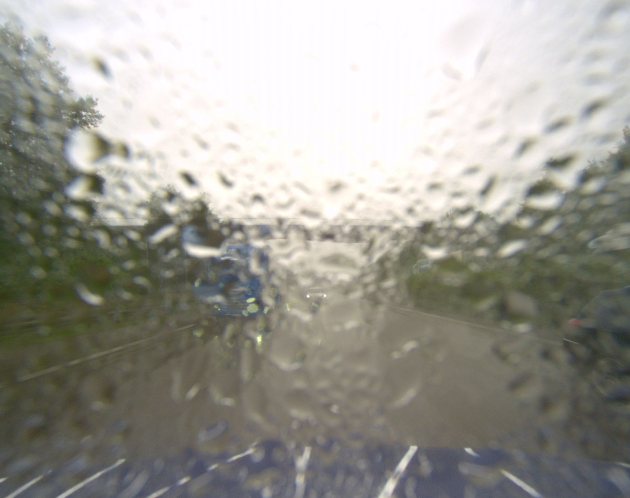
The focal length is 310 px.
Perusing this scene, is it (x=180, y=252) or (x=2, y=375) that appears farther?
(x=180, y=252)

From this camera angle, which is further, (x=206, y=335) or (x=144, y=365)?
(x=206, y=335)

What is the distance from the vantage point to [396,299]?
24.6 meters

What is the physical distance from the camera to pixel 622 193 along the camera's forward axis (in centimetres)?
3234

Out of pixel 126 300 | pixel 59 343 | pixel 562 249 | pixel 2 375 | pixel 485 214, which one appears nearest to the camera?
pixel 2 375

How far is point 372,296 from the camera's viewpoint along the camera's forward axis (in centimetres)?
3393

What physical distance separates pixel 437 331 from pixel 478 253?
2248cm

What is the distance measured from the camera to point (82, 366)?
6.92 m

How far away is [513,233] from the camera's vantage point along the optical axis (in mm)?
53319

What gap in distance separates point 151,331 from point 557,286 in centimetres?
1489

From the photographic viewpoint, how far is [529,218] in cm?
4579

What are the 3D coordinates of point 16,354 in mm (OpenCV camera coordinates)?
(-8859, 3124, 8728)

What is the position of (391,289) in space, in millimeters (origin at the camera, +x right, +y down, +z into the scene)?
(6953, 3794, 28624)

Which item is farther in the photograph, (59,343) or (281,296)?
(281,296)

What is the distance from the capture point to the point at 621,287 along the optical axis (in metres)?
7.18

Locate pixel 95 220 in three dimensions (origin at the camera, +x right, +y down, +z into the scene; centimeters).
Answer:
(-2207, -268, 3145)

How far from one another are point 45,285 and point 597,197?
1964 inches

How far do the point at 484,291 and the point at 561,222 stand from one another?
3849 centimetres

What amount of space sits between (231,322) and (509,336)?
1190 centimetres

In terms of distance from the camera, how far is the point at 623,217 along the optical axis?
110 ft

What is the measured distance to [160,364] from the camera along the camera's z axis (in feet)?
23.0

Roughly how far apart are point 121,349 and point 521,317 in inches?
402

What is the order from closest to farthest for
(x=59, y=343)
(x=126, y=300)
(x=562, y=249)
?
(x=59, y=343)
(x=126, y=300)
(x=562, y=249)
